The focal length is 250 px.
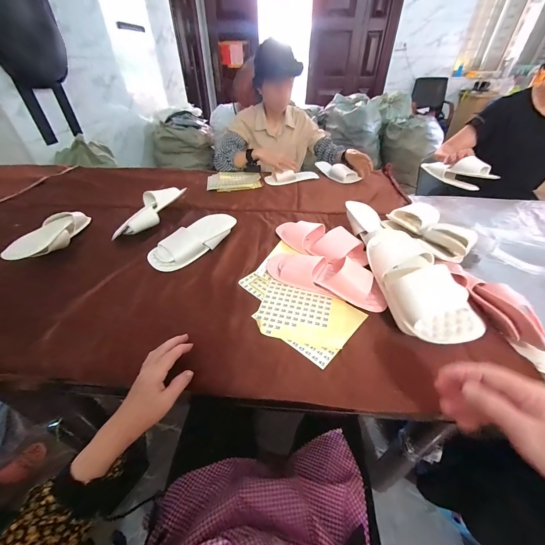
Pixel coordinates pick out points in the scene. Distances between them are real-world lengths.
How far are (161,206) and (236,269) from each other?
12.87 inches

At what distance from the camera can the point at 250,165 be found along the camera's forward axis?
1072 mm

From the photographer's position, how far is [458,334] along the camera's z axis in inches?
14.72

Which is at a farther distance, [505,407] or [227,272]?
[227,272]

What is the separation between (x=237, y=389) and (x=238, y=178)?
0.871m

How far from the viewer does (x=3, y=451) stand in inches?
35.92

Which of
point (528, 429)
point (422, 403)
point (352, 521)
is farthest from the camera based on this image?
point (352, 521)

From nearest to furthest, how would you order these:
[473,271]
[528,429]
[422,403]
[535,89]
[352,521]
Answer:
[528,429], [422,403], [352,521], [473,271], [535,89]

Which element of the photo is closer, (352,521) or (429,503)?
(352,521)

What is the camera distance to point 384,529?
0.902 m

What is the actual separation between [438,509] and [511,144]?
161.7 cm

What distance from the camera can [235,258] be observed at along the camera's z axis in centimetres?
64.6

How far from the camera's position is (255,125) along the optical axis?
1.151 m

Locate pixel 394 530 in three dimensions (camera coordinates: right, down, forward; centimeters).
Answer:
(43.6, 91.9, 89.4)

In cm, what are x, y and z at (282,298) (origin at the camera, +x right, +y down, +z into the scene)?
(2.0, 5.5, 52.4)

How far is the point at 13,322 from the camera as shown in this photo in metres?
0.712

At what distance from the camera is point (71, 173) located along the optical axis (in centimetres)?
112.4

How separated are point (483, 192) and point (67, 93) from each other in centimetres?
248.7

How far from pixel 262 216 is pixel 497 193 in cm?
137.7

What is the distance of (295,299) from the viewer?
0.521 metres

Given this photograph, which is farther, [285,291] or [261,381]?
[285,291]

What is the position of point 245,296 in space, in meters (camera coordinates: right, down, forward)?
(-0.060, 0.052, 0.546)

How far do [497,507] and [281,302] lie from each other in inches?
38.70
